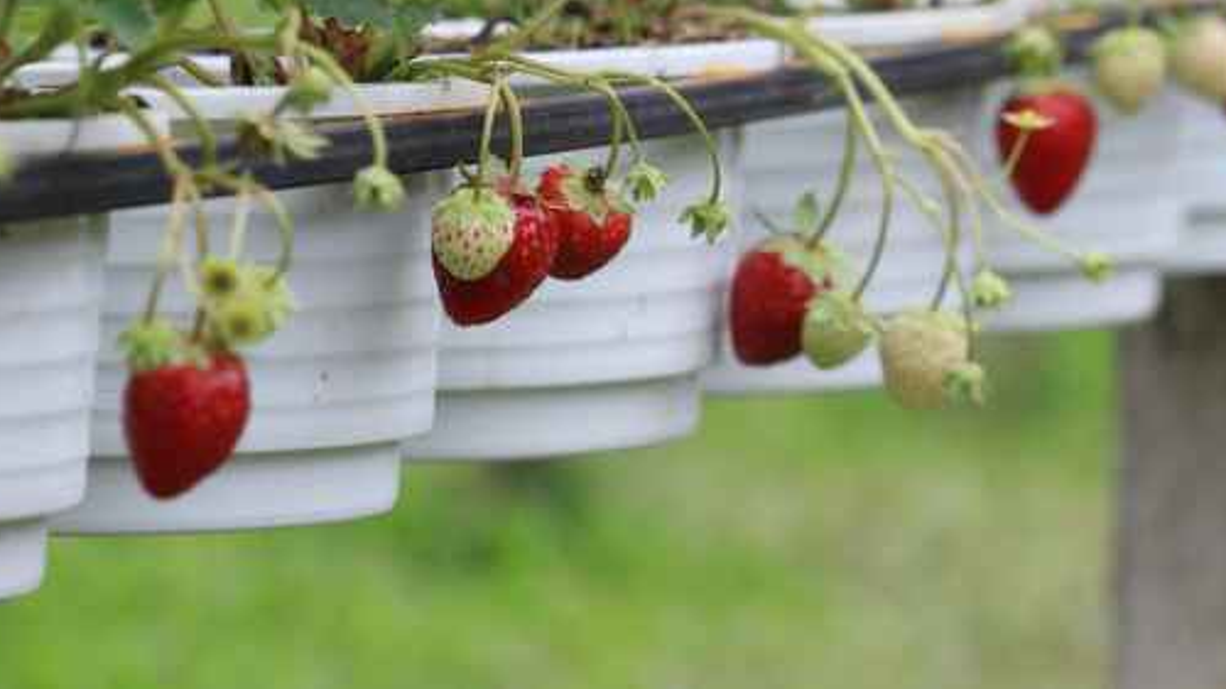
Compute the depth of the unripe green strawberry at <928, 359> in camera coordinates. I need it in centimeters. 110.1 cm
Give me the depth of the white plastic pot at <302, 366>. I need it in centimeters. 102.3 cm
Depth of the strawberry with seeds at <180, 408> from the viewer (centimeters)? 91.8 cm
